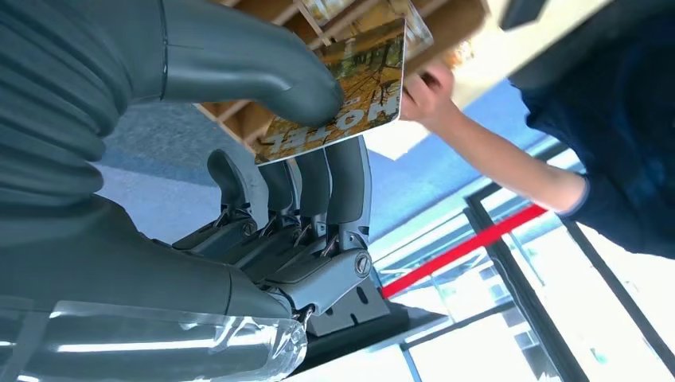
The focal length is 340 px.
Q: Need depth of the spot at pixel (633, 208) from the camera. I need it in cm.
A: 53.5 centimeters
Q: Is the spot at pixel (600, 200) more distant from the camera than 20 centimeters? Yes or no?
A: yes
